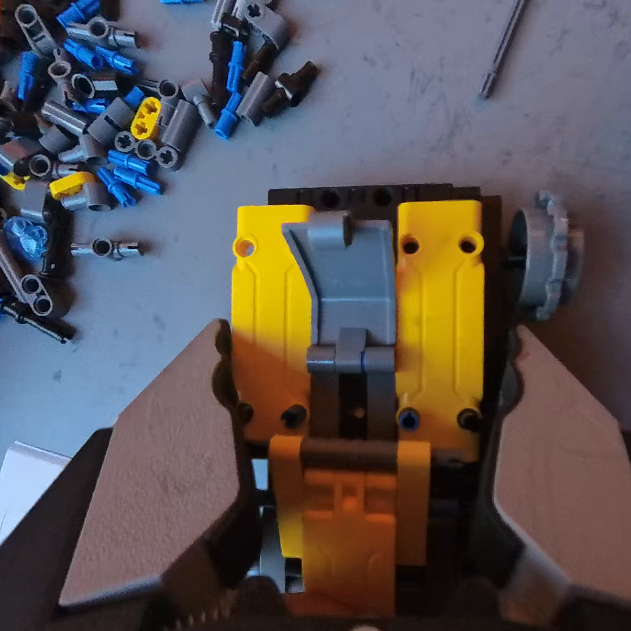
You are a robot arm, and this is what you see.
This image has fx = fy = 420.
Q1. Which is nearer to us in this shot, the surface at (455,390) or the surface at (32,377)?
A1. I'd say the surface at (455,390).

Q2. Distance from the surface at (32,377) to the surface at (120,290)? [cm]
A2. approx 4.6 centimeters

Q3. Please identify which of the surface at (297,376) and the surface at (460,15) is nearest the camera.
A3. The surface at (297,376), it seems.

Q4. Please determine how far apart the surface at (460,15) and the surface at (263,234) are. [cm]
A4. That's roughly 11.2 centimeters.

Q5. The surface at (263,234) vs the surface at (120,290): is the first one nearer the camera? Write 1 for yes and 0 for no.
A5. 1

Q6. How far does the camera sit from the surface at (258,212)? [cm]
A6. Looks like 12.8 centimeters.

